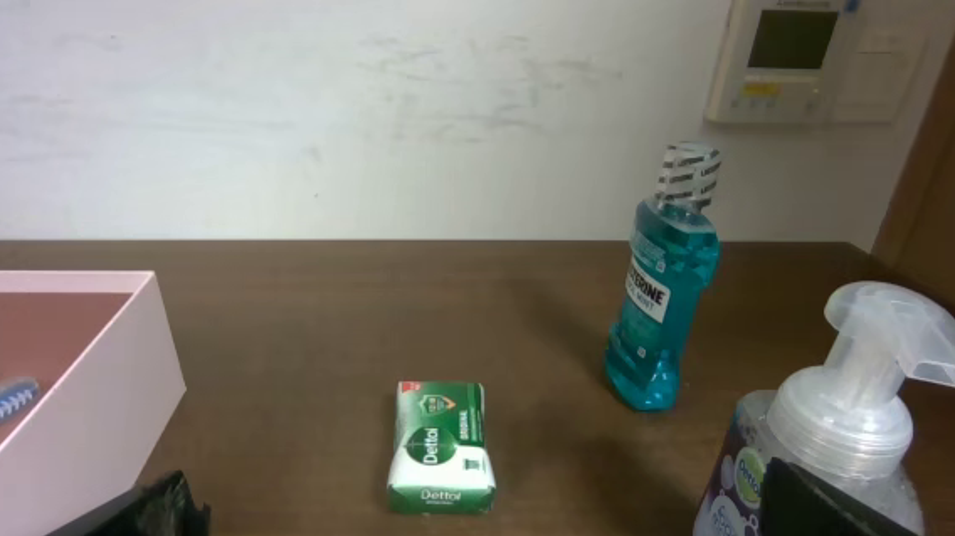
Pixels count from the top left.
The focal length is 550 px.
Is the teal mouthwash bottle at [675, 241] a place that the pump bottle at [833, 425] reaches by moving closer to the camera or farther from the camera?
=> Farther.
Going by the photo, to move the pump bottle at [833, 425] to where the green soap packet is, would you go right or left?
=> Left.
Which direction, right or left, would a robot push the teal mouthwash bottle at [675, 241] to get it to the green soap packet?
=> Left.
Relative to the photo, should the teal mouthwash bottle at [675, 241] be pushed down or up so it arrives at the pump bottle at [833, 425]?
=> Down.
If someone dragged the pump bottle at [833, 425] to the green soap packet, would that drag bring the object closer to the camera or farther from it?
=> Farther.
